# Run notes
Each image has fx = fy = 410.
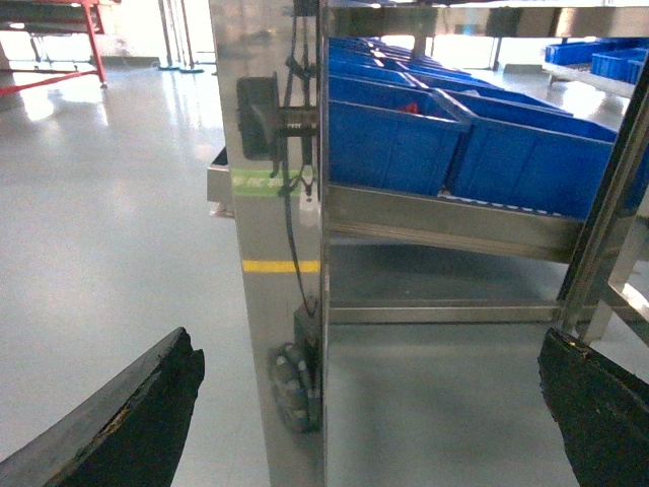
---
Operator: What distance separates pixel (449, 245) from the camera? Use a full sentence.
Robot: Along the camera's viewing axis, pixel (449, 245) is 34.7 inches out.
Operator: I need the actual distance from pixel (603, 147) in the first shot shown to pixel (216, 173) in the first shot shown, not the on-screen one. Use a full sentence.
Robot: Between pixel (603, 147) in the first shot shown and pixel (216, 173) in the first shot shown, the distance is 30.4 inches.
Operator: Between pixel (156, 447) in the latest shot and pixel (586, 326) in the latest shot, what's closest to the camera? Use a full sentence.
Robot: From the camera's viewpoint, the closer of pixel (156, 447) in the latest shot and pixel (586, 326) in the latest shot is pixel (156, 447) in the latest shot.
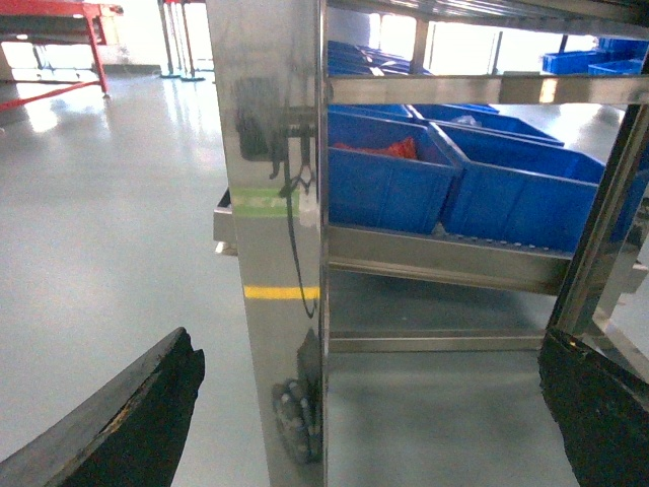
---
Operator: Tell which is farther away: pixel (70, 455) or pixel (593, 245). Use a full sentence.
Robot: Ranking pixel (70, 455) and pixel (593, 245) by depth, the farther comes out as pixel (593, 245).
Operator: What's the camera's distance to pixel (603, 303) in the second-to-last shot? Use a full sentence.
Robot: The distance from the camera to pixel (603, 303) in the second-to-last shot is 32.1 inches.
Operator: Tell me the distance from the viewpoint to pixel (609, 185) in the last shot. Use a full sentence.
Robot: The range from the camera to pixel (609, 185) in the last shot is 30.0 inches.
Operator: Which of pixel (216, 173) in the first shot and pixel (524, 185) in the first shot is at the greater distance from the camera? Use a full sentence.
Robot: Depth comparison of pixel (216, 173) in the first shot and pixel (524, 185) in the first shot: the farther is pixel (524, 185) in the first shot.
